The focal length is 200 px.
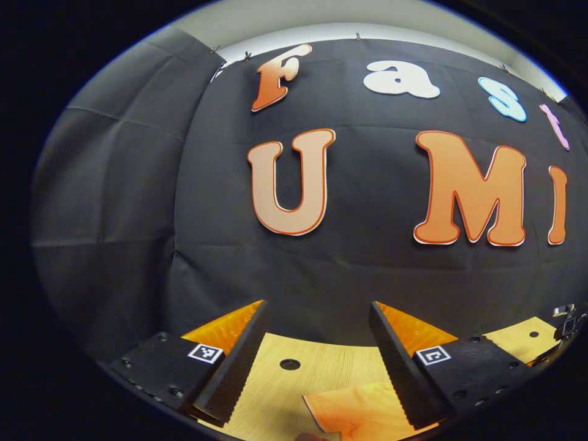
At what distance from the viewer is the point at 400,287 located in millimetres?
420

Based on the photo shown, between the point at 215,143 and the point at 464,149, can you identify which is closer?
the point at 464,149

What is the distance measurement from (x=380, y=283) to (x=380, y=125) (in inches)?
18.60

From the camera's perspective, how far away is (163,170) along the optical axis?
537mm

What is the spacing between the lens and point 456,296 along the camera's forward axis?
1.169 feet

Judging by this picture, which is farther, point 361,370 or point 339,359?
point 339,359

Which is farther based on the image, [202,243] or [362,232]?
[202,243]

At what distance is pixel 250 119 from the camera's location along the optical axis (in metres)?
0.64

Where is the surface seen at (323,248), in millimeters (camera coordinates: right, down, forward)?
(74, 83, 492)

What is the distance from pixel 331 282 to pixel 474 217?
42.5 centimetres

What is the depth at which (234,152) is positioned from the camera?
2.036 ft

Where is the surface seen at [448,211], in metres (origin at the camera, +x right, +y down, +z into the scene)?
(0.360, -0.026, 0.358)

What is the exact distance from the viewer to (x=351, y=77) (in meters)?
0.45

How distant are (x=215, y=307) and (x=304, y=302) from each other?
0.31 metres

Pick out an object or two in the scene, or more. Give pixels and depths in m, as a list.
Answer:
- wall (358,269): 0.459 m

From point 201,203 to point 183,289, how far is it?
335 millimetres

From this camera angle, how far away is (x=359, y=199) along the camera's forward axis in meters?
0.45

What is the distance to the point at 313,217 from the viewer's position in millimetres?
497
